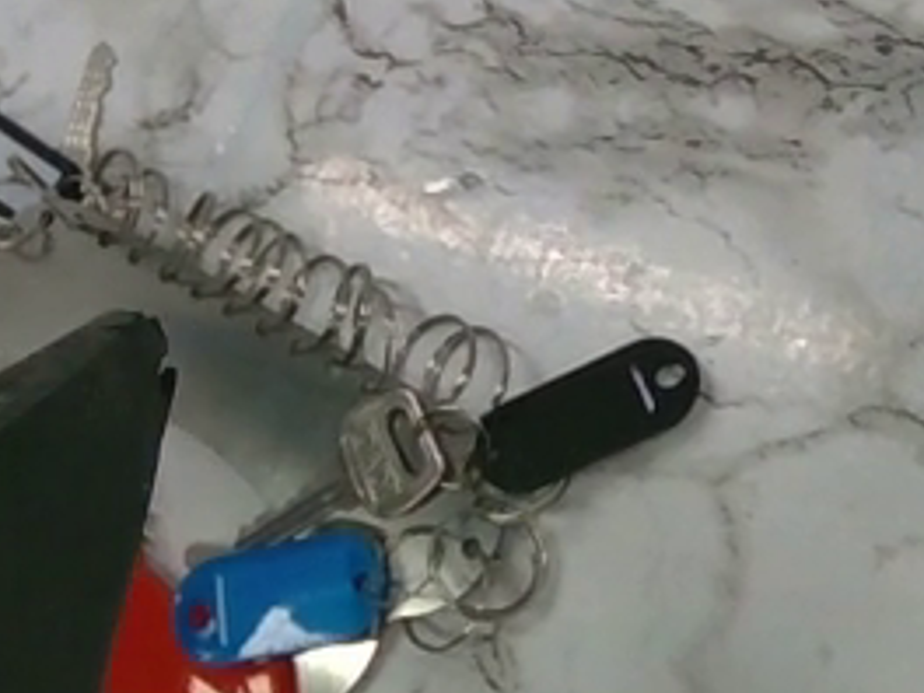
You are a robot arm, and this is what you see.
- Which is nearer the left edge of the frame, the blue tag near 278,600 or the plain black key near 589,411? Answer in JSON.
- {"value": "the blue tag"}
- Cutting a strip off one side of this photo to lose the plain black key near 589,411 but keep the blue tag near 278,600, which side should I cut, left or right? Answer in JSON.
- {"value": "right"}
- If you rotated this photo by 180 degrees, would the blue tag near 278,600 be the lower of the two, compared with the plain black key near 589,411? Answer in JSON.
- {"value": "no"}
